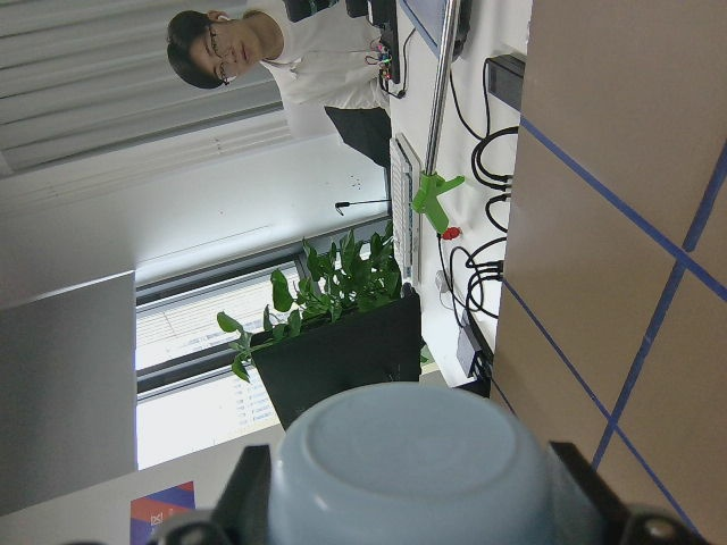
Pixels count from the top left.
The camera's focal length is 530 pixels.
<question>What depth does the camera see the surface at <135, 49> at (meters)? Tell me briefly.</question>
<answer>3.00 m from the camera.</answer>
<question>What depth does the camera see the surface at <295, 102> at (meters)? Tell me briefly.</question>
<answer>1.60 m from the camera.</answer>
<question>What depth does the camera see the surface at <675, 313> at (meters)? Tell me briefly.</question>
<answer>0.42 m from the camera.</answer>
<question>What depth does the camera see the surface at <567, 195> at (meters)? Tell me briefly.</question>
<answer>0.52 m from the camera.</answer>
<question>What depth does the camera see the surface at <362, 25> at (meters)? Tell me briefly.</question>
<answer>1.42 m from the camera.</answer>
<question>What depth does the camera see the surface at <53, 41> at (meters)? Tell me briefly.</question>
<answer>2.86 m from the camera.</answer>
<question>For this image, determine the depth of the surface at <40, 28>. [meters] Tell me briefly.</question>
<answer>About 2.80 m from the camera.</answer>
